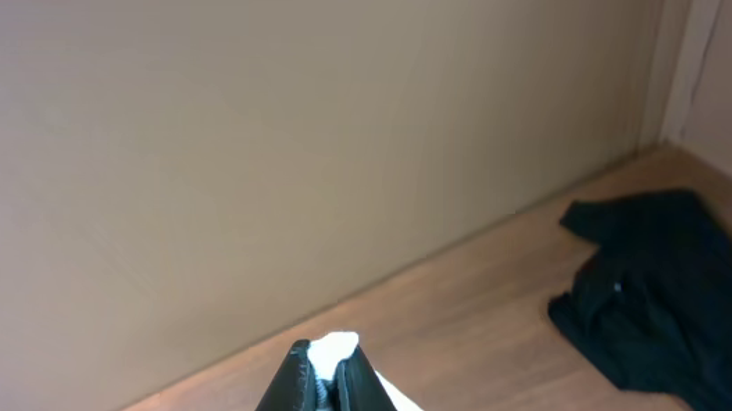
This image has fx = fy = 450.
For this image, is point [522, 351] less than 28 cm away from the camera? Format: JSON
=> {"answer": false}
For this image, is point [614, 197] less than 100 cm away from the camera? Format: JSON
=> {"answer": true}
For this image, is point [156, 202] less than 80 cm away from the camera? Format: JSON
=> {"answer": true}
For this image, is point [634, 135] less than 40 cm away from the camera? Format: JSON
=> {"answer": false}
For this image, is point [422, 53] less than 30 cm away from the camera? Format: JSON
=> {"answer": false}
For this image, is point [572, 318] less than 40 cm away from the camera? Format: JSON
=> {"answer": false}
